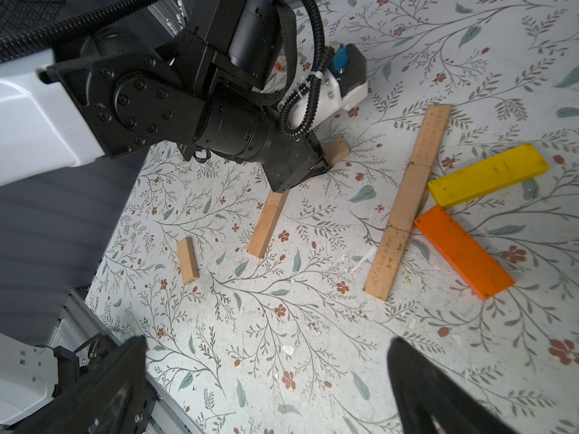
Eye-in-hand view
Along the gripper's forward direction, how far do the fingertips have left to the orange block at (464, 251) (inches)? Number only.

5.4

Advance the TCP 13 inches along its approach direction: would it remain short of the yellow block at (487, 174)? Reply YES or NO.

NO

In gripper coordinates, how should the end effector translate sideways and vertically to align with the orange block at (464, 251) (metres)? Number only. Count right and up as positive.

(0.190, -0.050)

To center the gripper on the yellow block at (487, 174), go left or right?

right

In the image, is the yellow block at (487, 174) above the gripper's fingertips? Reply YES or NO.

YES

